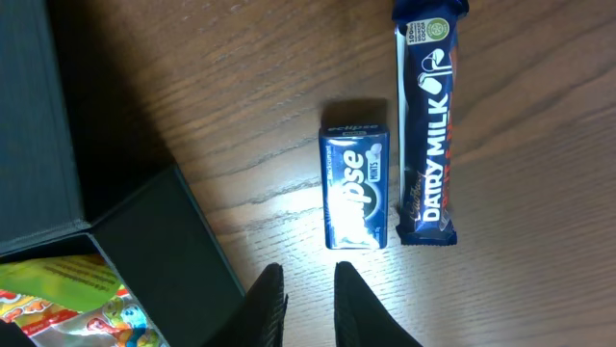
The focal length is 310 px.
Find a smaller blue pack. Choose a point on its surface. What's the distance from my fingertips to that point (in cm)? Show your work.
Where the fingertips would meet: pixel (304, 286), depth ≈ 9.5 cm
Smaller blue pack: pixel (353, 145), depth ≈ 17.1 cm
Forward = object depth - fingertip depth = 17.1 - 9.5 = 7.6 cm
Right of the fingertips ≈ 2.7 cm
Down from the fingertips ≈ -5.0 cm
Distance = √(forward² + right² + down²) = √(7.6² + 2.7² + (-5.0)²) = 9.5 cm
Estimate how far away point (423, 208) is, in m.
0.179
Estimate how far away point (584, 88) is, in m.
0.169
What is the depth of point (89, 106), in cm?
20.0
